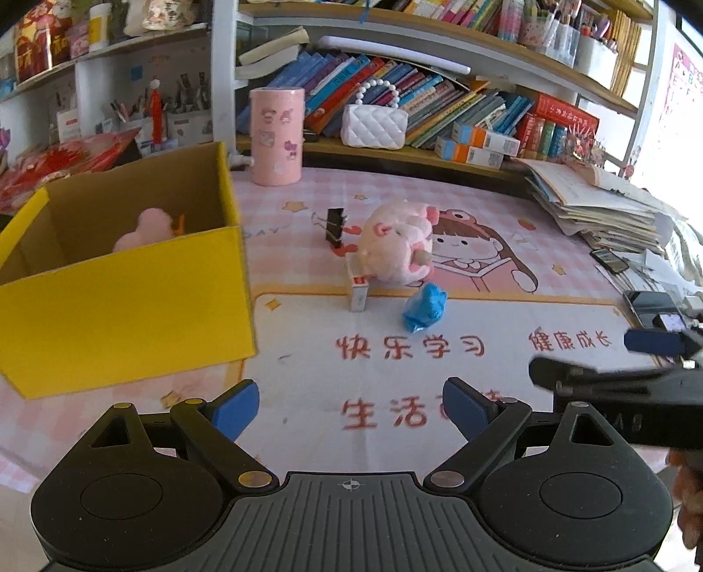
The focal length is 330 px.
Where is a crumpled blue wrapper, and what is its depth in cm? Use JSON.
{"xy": [423, 306], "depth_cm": 27.8}
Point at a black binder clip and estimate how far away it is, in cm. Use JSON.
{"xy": [335, 225], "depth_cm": 37.4}
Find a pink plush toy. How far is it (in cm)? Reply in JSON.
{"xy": [397, 248], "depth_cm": 27.2}
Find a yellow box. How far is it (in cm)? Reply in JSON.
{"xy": [128, 298], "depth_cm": 17.0}
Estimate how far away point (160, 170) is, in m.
0.293
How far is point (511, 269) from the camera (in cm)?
40.1
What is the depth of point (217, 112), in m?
0.506
